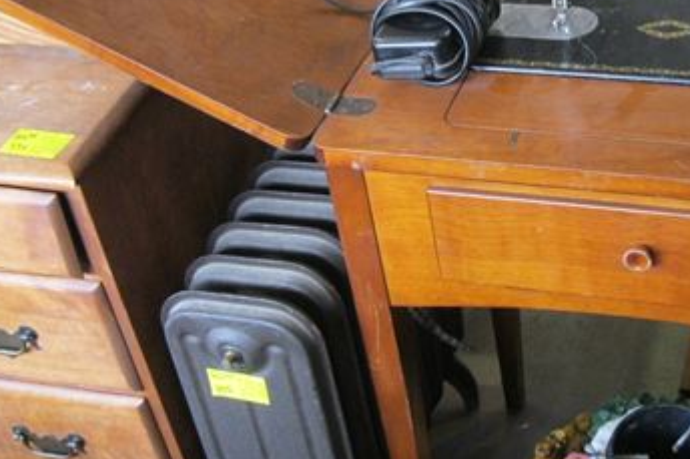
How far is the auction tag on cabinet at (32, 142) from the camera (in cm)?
126.5
